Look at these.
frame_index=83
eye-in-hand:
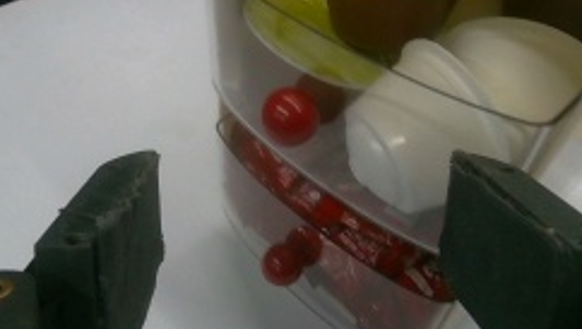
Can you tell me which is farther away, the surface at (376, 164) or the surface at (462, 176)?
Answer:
the surface at (376, 164)
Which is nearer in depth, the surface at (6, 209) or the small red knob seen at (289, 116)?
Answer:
the small red knob seen at (289, 116)
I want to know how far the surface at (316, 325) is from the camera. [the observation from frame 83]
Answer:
25.6 cm
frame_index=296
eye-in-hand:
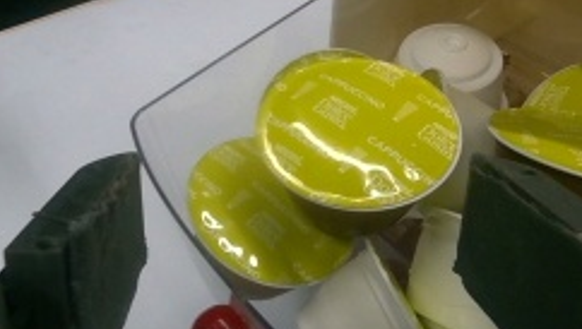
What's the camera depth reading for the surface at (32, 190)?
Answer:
31.0 cm
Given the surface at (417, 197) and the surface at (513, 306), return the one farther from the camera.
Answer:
the surface at (417, 197)
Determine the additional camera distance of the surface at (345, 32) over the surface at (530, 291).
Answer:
11.5 cm
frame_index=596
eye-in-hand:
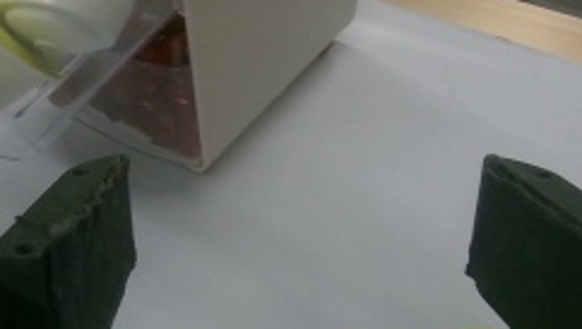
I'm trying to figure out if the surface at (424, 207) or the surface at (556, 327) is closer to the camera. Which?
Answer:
the surface at (556, 327)
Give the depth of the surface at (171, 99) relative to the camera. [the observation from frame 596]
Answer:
21.6 cm
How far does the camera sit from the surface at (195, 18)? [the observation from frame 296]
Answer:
44.9 cm
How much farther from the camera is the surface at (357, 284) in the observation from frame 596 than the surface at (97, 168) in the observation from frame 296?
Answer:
14.2 cm
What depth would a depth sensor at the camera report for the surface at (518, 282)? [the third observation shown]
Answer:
8.6 cm
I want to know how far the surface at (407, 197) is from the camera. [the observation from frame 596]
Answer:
26.5 cm
